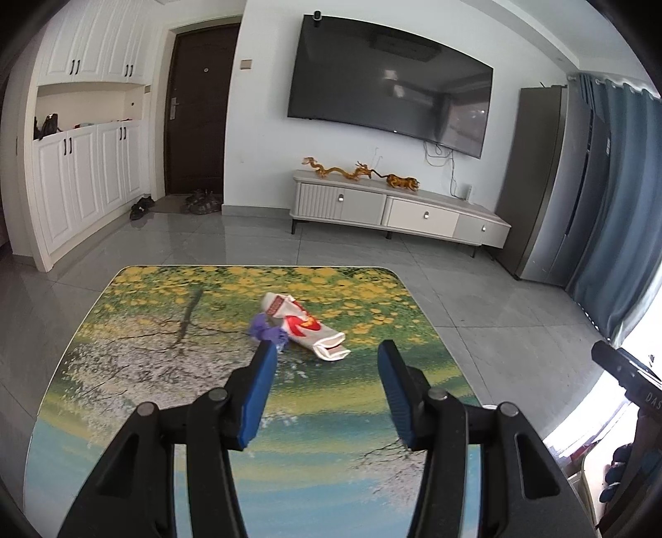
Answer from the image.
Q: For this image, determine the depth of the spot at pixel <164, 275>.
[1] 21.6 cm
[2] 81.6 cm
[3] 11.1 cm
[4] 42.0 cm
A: 4
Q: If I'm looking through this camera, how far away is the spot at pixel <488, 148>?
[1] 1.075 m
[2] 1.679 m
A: 2
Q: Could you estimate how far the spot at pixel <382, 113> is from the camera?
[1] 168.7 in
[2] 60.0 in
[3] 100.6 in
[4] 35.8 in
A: 2
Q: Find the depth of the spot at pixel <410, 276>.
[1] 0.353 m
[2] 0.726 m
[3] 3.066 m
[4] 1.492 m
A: 4
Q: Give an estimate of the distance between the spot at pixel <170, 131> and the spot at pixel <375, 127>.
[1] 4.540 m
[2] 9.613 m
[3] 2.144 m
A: 3
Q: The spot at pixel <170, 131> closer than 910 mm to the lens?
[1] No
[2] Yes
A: 1
